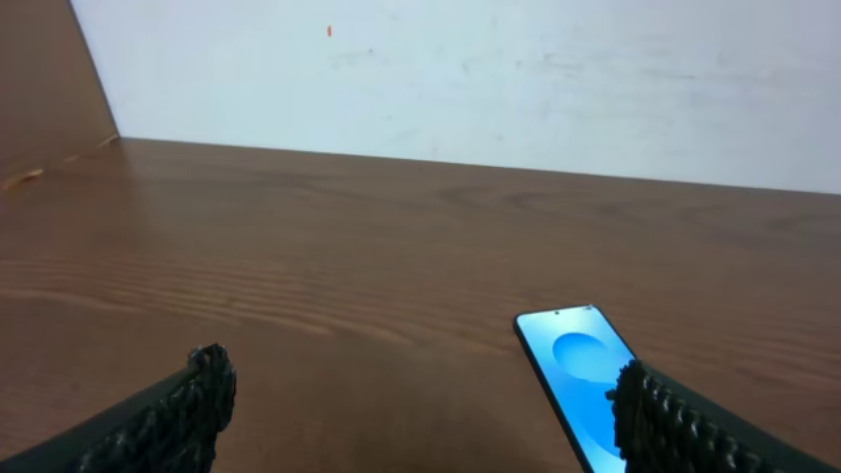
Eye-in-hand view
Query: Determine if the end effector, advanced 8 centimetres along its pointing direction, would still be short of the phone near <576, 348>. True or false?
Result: true
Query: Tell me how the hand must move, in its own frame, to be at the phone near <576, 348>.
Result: 11.3 centimetres right, 14.1 centimetres down and 17.6 centimetres forward
